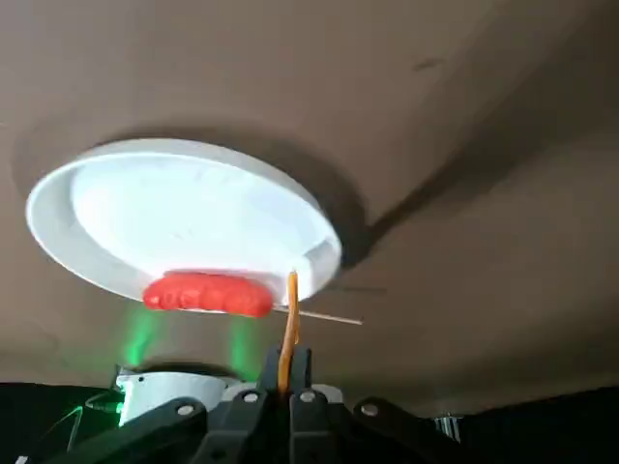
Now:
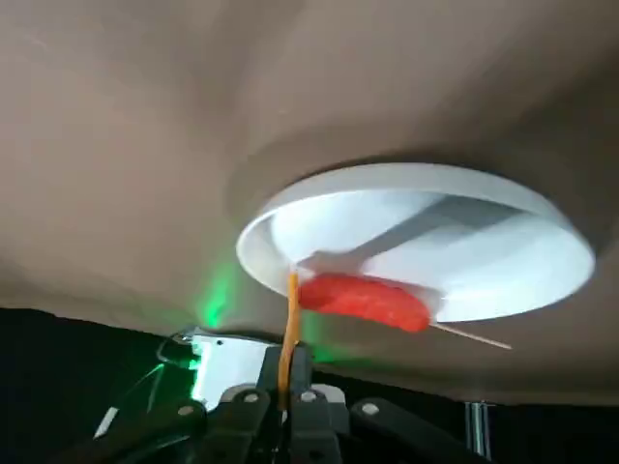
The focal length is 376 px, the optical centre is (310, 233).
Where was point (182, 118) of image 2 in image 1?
out of view
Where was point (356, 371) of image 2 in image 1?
hidden
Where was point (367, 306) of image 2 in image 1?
[211, 297]
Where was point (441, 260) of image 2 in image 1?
[252, 241]
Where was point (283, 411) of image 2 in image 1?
on the gripper
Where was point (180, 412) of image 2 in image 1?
on the gripper
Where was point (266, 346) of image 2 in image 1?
[193, 376]
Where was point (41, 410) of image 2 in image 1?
out of view
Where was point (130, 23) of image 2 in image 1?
out of view
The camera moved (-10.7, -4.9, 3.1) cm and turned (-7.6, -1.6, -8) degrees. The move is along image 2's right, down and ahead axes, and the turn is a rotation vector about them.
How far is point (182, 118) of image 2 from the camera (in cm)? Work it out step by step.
In image 1: out of view, so can't triangulate
Depth by eye ≈ 14.7 cm
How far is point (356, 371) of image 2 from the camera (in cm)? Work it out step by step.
In image 1: hidden, so can't triangulate
Depth by eye ≈ 68.4 cm
